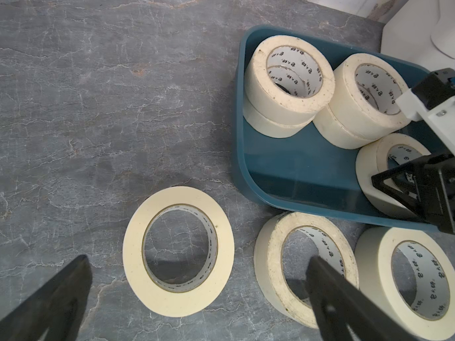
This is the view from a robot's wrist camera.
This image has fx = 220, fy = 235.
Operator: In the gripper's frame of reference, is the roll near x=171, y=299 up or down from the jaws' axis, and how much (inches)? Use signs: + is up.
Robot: -5.2
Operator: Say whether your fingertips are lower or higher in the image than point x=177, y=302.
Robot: higher
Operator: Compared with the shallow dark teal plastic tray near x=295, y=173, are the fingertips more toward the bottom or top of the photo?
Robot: bottom
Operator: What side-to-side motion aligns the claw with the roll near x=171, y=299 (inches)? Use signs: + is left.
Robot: 0.9
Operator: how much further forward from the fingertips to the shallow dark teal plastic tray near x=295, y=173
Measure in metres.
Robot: 0.206
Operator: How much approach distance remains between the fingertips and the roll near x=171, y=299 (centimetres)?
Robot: 6.3
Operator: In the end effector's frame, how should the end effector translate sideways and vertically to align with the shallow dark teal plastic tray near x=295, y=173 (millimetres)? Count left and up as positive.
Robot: (-144, -94)
